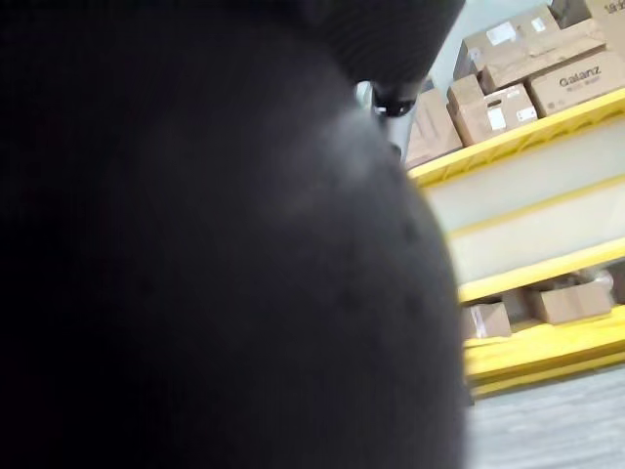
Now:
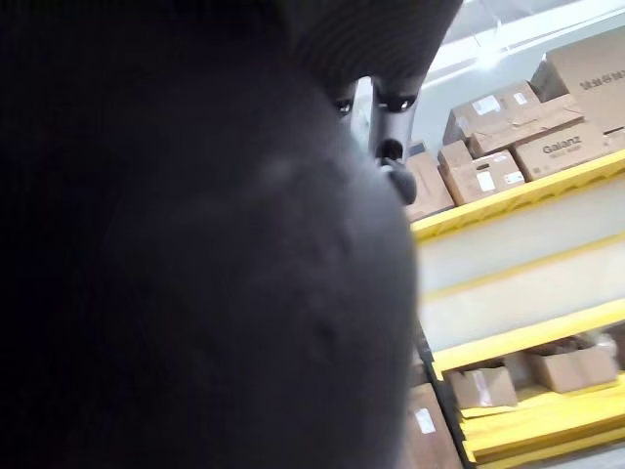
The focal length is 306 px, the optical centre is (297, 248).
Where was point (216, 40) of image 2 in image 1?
out of view
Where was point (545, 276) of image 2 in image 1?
[552, 216]
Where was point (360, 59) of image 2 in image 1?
on the gripper
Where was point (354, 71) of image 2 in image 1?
on the gripper
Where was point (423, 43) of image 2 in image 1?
on the gripper
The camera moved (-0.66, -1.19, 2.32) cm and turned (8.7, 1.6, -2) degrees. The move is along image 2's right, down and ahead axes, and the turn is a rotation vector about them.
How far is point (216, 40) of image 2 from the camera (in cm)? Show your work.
Match in image 1: out of view, so can't triangulate
Depth by eye ≈ 5.2 cm
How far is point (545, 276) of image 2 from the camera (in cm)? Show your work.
Match in image 1: (552, 216)
Lens distortion: small
With the camera's turn undone = (552, 216) rotated by (-8.7, -1.6, 2) degrees = (537, 271)
Parallax in x = 537 − 545 = -8 px, too small to triangulate
Depth by eye ≈ 102.6 cm
